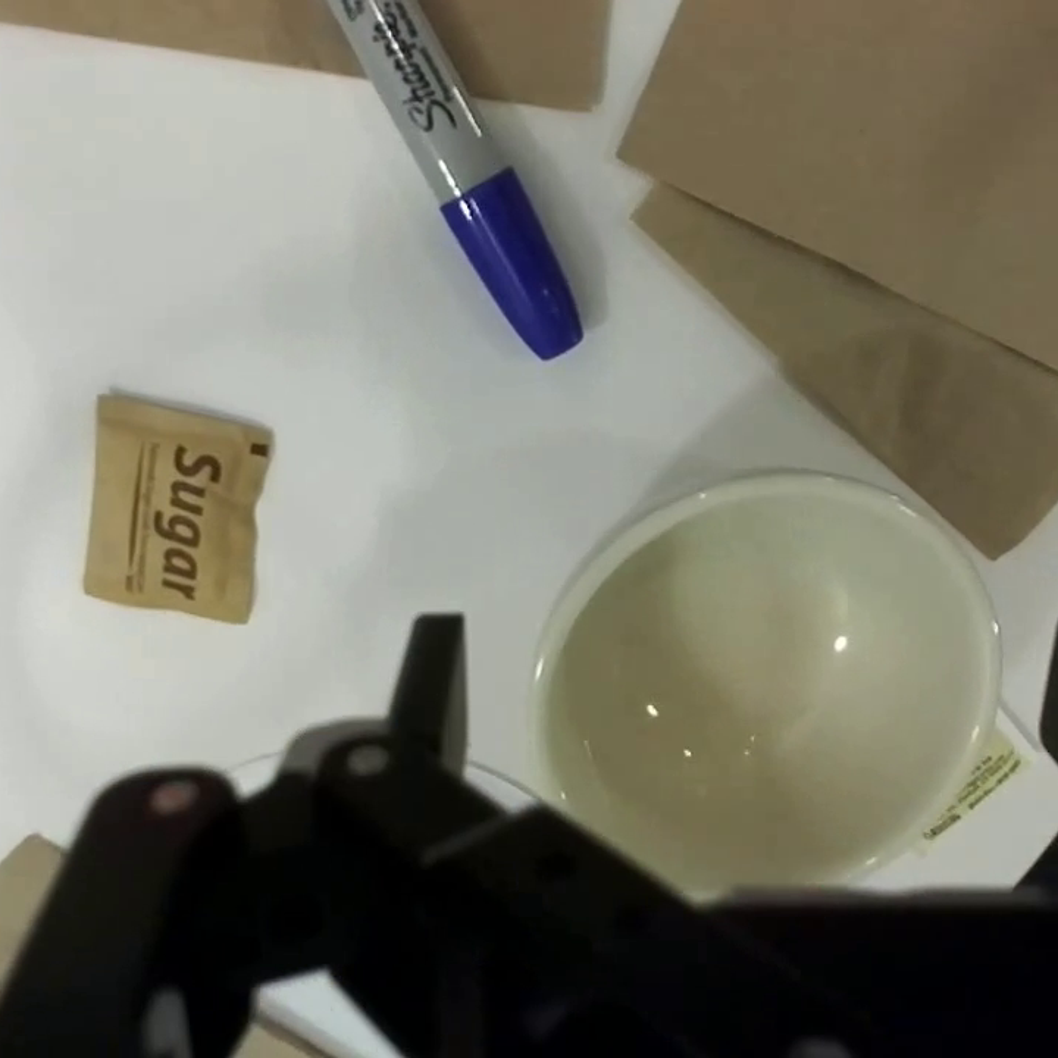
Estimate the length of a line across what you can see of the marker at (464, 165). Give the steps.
Real size ≈ 2.0 cm
Edge pixels: (431, 184), (497, 148)
Size in pixels = √((497 − 431)² + (184 − 148)²) = 75 px
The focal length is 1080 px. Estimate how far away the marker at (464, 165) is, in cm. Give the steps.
Depth = focal length × real size ÷ size in pixels = 1080 × 2.0 ÷ 75 = 28.8 cm
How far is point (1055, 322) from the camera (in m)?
0.33
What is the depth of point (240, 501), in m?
0.32
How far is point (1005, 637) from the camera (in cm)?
38.0
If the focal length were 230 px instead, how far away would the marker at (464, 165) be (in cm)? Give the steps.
Depth = focal length × real size ÷ size in pixels = 230 × 2.0 ÷ 75 = 6.1 cm
